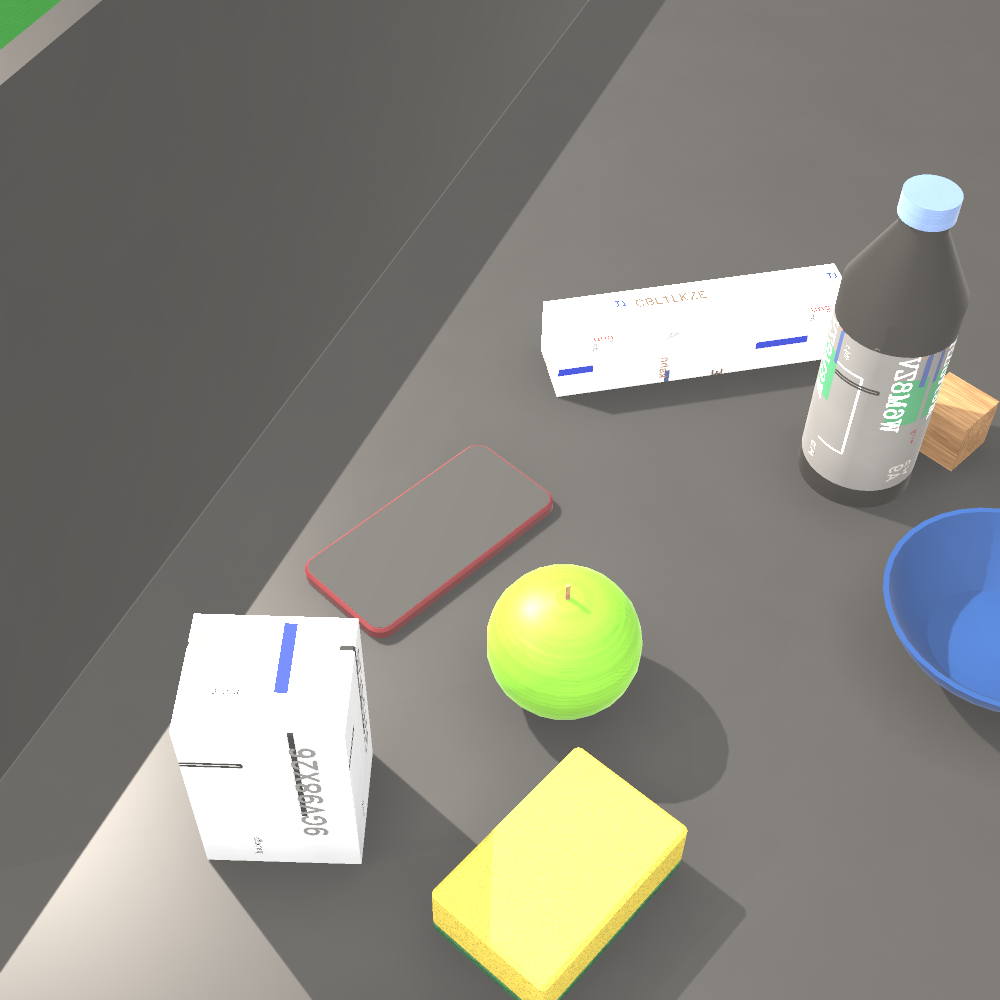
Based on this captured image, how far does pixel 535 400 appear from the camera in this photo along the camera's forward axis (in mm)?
896

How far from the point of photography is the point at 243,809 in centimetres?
64.7

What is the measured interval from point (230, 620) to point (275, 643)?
2.5 cm

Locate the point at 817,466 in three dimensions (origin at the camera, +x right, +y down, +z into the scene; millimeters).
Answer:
(186, -20, 835)

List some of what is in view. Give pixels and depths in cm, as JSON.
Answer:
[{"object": "block", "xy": [957, 422], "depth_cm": 83.8}]

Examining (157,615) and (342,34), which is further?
(342,34)

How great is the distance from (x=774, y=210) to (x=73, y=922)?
2.213 feet

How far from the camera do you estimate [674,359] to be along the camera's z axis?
894mm

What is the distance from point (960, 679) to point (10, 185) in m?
0.56

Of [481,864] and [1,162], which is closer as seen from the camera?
[481,864]

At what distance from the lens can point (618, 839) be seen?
656 millimetres

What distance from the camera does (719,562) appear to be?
0.81m

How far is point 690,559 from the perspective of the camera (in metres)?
0.81

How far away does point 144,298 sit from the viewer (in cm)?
90.7

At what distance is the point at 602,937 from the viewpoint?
0.64 m

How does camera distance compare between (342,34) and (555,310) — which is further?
(342,34)

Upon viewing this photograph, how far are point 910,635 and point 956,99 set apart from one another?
1.811 ft

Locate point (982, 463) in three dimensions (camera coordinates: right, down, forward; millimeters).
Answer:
(293, -22, 865)
